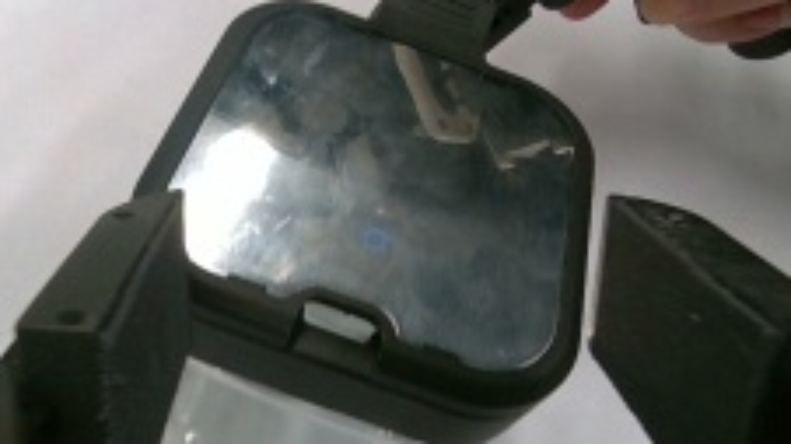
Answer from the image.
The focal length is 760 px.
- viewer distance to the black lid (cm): 13
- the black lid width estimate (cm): 7
